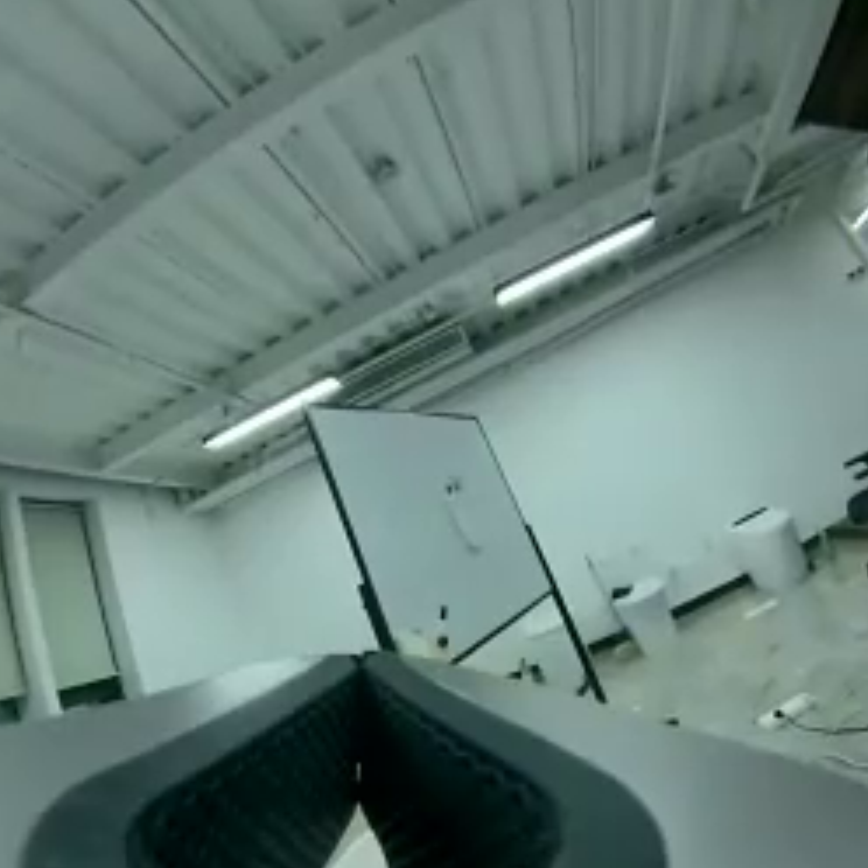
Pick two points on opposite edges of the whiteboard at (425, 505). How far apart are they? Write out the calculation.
True span: about 86.8 cm
Edges: (382, 410), (485, 636)
Span in the image = sqrt((485 - 382)^2 + (636 - 410)^2) = 248 px
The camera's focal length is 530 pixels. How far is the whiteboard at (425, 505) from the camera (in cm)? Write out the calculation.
Depth = focal length * true span / span in the image = 530 * 86.8 / 248 = 185.5 cm
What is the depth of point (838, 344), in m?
3.418
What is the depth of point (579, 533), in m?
3.936
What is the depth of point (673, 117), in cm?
274.1
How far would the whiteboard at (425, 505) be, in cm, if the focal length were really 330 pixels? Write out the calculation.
Depth = focal length * true span / span in the image = 330 * 86.8 / 248 = 115.5 cm
